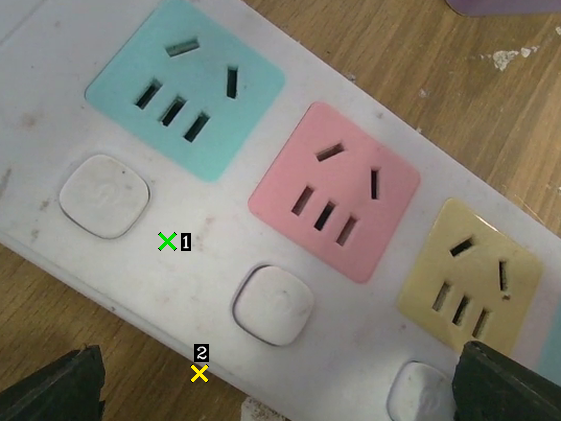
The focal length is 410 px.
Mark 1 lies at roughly 3.3 inches from the camera.
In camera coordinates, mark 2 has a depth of 4.3 inches.
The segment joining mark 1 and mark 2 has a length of 1.8 inches.
